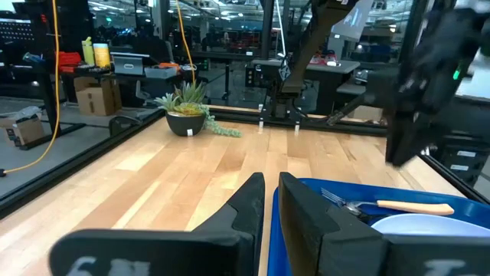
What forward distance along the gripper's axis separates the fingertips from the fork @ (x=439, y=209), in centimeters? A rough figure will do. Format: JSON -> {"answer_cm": 23}
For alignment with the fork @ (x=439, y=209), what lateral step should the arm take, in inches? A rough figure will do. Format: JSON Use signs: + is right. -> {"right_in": 12}
